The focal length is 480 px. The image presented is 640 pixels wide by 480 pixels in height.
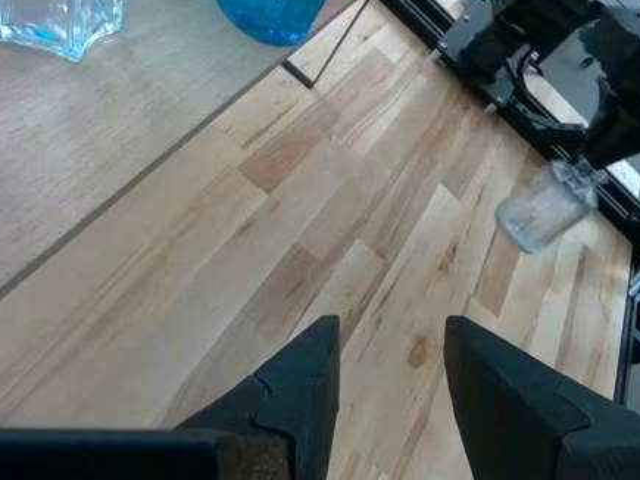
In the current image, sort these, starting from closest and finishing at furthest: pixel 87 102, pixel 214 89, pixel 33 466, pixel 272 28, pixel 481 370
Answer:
pixel 33 466
pixel 481 370
pixel 87 102
pixel 214 89
pixel 272 28

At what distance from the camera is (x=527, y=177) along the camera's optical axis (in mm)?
643

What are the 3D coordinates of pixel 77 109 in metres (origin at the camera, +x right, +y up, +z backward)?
(-0.111, 0.060, -0.228)

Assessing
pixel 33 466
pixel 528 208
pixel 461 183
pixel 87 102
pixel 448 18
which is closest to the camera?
pixel 33 466

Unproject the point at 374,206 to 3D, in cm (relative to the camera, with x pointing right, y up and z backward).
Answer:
(5.7, 3.4, -48.9)

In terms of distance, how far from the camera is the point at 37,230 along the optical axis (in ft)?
0.651

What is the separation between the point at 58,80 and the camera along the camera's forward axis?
0.755ft

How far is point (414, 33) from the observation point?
661mm

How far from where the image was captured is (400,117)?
0.572 metres

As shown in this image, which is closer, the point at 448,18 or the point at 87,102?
the point at 87,102

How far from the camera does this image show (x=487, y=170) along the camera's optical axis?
0.606 meters

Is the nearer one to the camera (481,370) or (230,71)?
(481,370)

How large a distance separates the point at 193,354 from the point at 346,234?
0.182 metres

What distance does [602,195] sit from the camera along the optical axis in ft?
2.254

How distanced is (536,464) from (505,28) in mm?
658

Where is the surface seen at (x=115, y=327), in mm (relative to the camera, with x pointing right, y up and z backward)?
(-139, -60, -334)

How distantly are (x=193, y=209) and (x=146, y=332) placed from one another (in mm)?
107

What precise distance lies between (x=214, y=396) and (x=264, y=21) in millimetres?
252

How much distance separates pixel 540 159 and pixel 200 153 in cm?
49.9

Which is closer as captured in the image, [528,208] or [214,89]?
[214,89]

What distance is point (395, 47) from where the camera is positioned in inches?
24.67

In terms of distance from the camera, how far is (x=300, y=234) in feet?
1.424

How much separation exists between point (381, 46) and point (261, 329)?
16.31 inches
